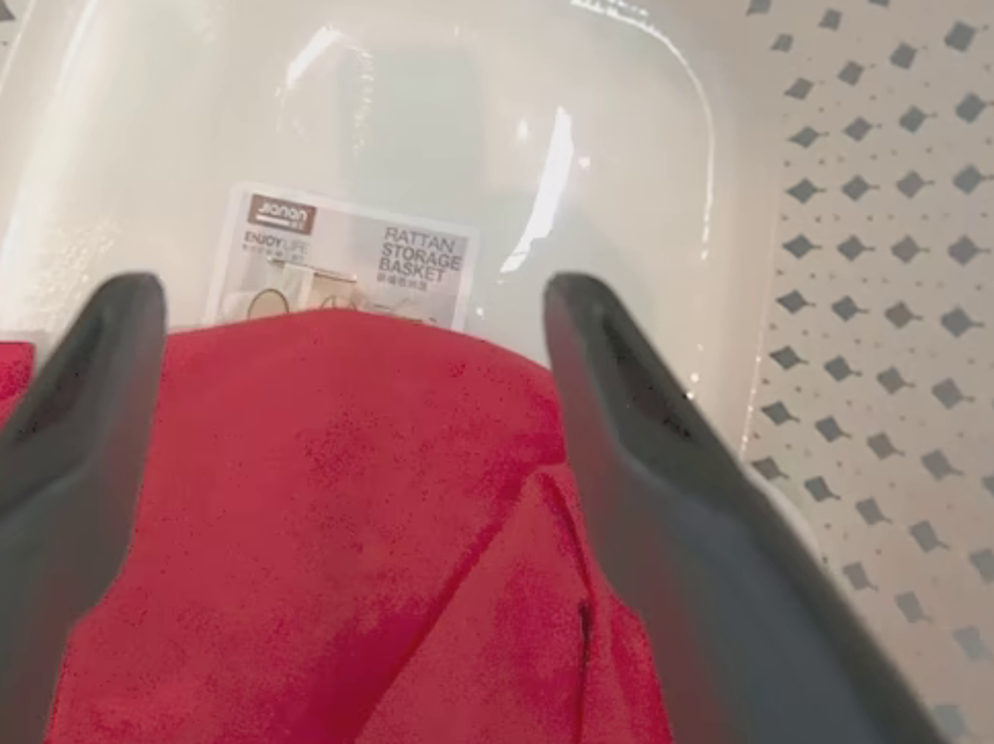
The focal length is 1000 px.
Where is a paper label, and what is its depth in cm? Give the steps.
Pixel: (347, 265)
Edges: (234, 250), (461, 300)
Apparent span = sqrt((461 - 234)^2 + (300 - 250)^2) = 232 px
Real span ≈ 5.7 cm
Distance from the camera = focal length * real span / apparent span = 1000 * 5.7 / 232 = 24.6 cm
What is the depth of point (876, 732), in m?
0.056
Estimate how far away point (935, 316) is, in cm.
17.6
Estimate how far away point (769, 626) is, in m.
0.063
